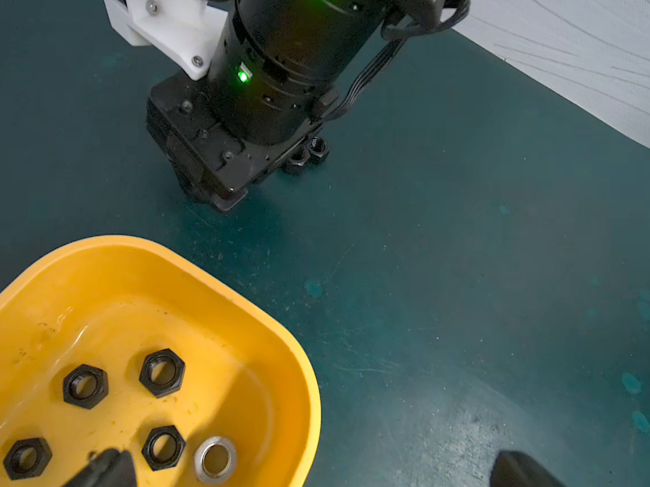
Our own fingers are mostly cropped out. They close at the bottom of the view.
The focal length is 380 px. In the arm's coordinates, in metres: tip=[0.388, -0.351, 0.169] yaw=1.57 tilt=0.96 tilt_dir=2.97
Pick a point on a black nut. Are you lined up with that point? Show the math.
Black nut: at (30, 453)
Where the gripper would land if lowered vertically: (256, 468)
Gap right in the picture ≈ -0.120 m
Gap up in the picture ≈ 0.007 m
Picture right, in the arm's axes = (cos(yaw), sin(yaw)) = (cos(1.57), sin(1.57)) = (0.001, 1.000)
Picture up, in the arm's axes = (-sin(yaw), cos(yaw)) = (-1.000, 0.001)
Move = gap right * picture right + gap up * picture up = -0.120 * (0.001, 1.000) + 0.007 * (-1.000, 0.001) = (-0.007, -0.120) m
Goal = tip + move = (0.388, -0.351) + (-0.007, -0.120) = (0.381, -0.471) m
Distance to move = sqrt((-0.007)^2 + (-0.120)^2) = 0.120 m
Lined up (within 0.02 m)? 0.120 >= 0.02, so no
